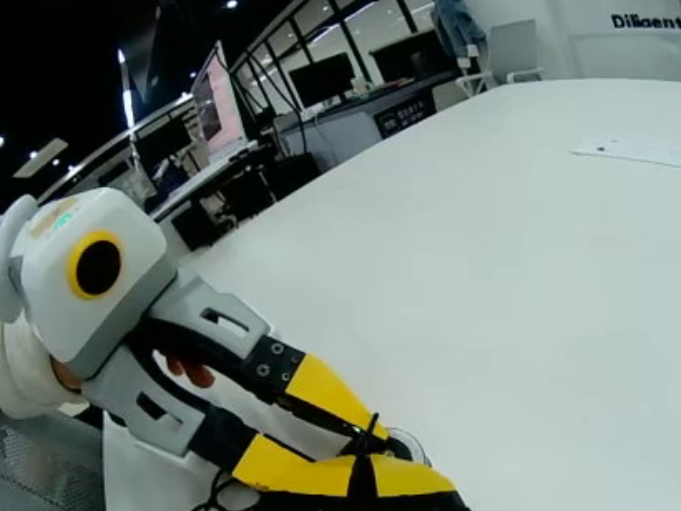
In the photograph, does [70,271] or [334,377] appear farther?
[334,377]

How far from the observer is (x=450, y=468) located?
126 millimetres

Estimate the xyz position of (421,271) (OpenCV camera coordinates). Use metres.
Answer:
(0.062, 0.012, 0.267)

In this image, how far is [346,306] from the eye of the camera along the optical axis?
0.882 ft

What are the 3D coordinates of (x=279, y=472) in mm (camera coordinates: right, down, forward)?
(-24, 81, 113)

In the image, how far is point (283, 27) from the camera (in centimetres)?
401.8

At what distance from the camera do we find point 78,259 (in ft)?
0.352

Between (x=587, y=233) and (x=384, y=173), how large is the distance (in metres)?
0.348

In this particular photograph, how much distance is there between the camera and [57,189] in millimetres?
4010

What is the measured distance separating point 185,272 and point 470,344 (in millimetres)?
161

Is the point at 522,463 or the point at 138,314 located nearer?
the point at 522,463

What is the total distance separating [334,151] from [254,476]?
238.7cm

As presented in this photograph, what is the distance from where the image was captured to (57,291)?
0.100m

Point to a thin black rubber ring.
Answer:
[396,445]

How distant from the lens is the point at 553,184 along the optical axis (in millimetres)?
294

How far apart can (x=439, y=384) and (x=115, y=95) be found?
17.199ft

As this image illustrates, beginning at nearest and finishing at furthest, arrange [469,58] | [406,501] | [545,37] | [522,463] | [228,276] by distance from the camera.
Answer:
[406,501] → [522,463] → [228,276] → [545,37] → [469,58]

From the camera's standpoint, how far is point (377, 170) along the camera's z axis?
56.0 centimetres
